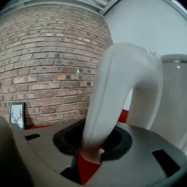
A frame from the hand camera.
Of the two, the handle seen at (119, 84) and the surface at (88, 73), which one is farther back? the surface at (88, 73)
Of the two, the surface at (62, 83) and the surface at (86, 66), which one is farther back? the surface at (86, 66)
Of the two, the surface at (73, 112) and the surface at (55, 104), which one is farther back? the surface at (73, 112)
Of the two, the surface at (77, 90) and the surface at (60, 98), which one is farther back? the surface at (77, 90)
